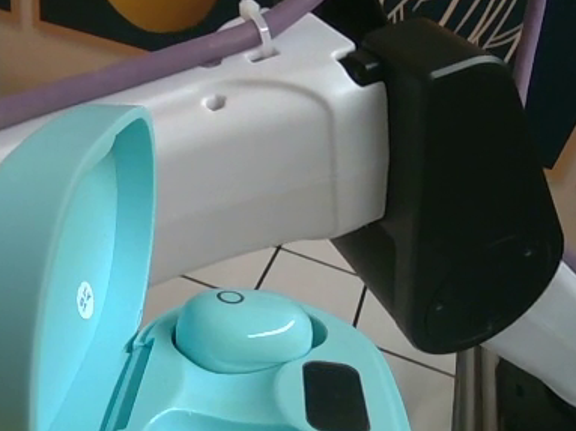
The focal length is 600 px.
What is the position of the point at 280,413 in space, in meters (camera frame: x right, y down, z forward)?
(-0.001, 0.026, 0.076)

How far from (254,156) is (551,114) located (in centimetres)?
60.0

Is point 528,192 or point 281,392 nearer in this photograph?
point 281,392

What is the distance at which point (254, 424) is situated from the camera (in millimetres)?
75

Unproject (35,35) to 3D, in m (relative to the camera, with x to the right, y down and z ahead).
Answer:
(-0.336, -0.240, 0.779)

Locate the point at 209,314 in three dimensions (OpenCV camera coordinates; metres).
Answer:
(-0.012, 0.015, 0.087)

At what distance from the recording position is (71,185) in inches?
2.24

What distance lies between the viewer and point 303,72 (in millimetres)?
156

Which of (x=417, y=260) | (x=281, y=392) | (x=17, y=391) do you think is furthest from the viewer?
(x=417, y=260)

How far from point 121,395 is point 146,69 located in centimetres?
10.9

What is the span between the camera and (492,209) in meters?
0.180

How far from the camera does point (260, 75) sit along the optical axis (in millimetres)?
158

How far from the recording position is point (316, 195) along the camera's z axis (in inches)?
6.67

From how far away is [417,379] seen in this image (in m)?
0.527

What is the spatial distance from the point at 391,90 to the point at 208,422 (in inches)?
4.21

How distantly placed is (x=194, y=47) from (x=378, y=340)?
1.439ft

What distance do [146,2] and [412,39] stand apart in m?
0.641

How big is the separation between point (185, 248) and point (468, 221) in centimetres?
8.3

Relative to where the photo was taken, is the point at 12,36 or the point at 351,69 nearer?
the point at 351,69

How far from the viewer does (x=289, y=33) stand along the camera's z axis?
175mm

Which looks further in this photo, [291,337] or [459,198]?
[459,198]

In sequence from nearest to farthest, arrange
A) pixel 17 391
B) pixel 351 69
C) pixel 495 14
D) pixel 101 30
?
pixel 17 391
pixel 351 69
pixel 495 14
pixel 101 30

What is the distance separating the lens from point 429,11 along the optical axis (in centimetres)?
65.6
